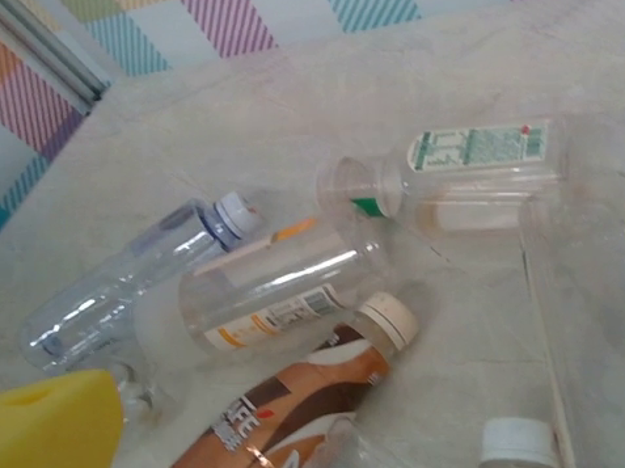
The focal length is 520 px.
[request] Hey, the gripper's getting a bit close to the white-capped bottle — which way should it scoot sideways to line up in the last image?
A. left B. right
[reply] B
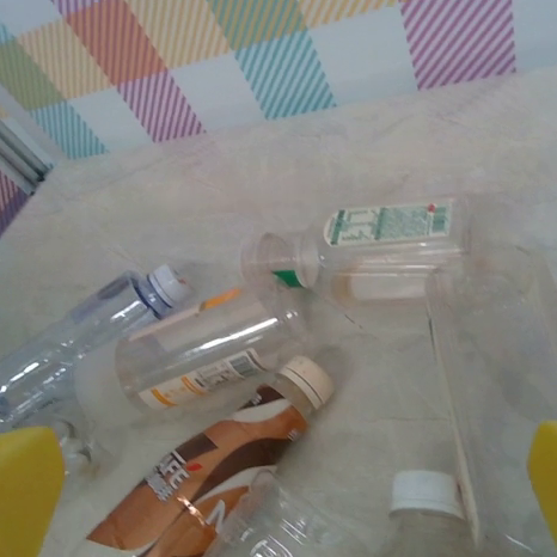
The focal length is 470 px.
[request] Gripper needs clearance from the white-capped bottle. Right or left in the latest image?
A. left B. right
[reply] A
